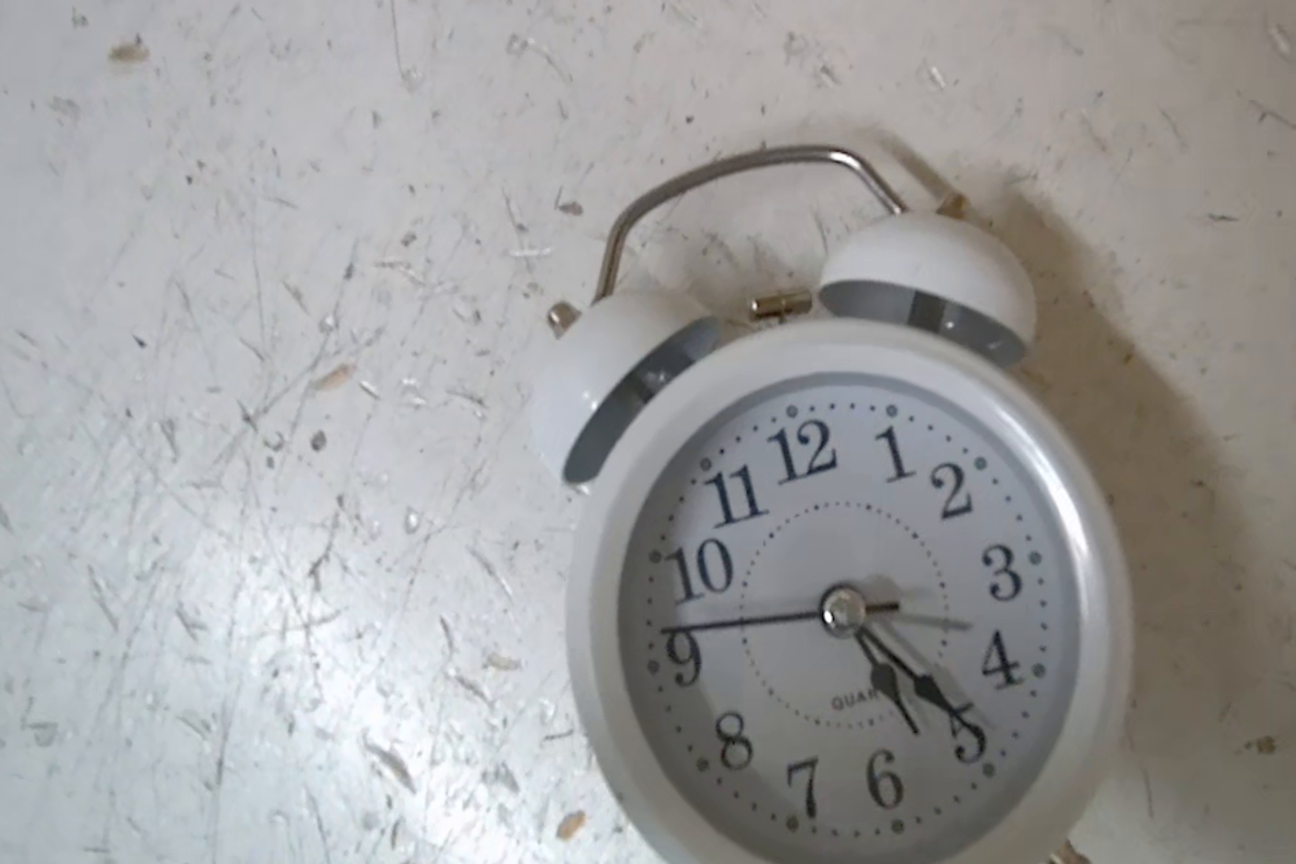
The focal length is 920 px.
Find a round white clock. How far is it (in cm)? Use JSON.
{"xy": [851, 583], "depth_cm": 13.8}
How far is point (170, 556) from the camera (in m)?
0.182
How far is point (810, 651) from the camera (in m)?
0.139
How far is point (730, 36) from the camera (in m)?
0.181
